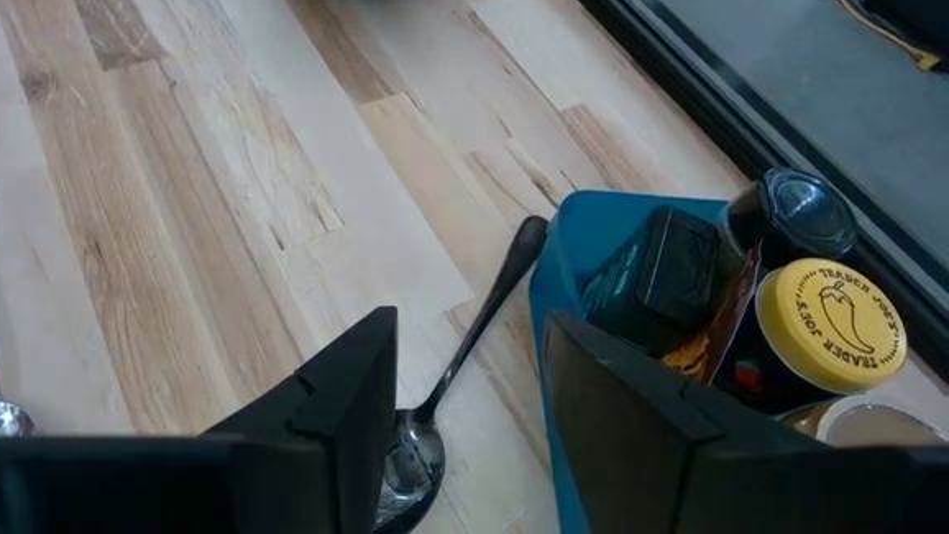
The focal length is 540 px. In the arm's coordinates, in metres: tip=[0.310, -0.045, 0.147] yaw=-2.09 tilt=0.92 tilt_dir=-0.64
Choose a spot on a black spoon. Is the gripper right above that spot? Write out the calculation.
Black spoon: pixel (414, 469)
Spot straight below the gripper: (400, 457)
Offset right in the image ≈ 0.006 m
Offset up in the image ≈ -0.005 m
Image right, in the arm's axes = (cos(yaw), sin(yaw)) = (cos(-2.09), sin(-2.09)) = (-0.496, -0.868)
Image up, in the arm's axes = (-sin(yaw), cos(yaw)) = (0.868, -0.496)
Move = offset right * image right + offset up * image up = 0.006 * (-0.496, -0.868) + (-0.005) * (0.868, -0.496) = (-0.007, -0.003) m
Target = tip + move = (0.310, -0.045) + (-0.007, -0.003) = (0.303, -0.048) m
Distance to move = sqrt((-0.007)^2 + (-0.003)^2) = 0.008 m
Lined up (within 0.02 m)? 0.008 < 0.02, so yes
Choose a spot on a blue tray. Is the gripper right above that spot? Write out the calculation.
Blue tray: pixel (600, 216)
Spot straight below the gripper: (400, 457)
Offset right in the image ≈ 0.094 m
Offset up in the image ≈ 0.109 m
Image right, in the arm's axes = (cos(yaw), sin(yaw)) = (cos(-2.09), sin(-2.09)) = (-0.496, -0.868)
Image up, in the arm's axes = (-sin(yaw), cos(yaw)) = (0.868, -0.496)
Move = offset right * image right + offset up * image up = 0.094 * (-0.496, -0.868) + 0.109 * (0.868, -0.496) = (0.048, -0.136) m
Target = tip + move = (0.310, -0.045) + (0.048, -0.136) = (0.358, -0.181) m
Distance to move = sqrt(0.048^2 + (-0.136)^2) = 0.144 m
Lined up (within 0.02 m)? 0.144 >= 0.02, so no
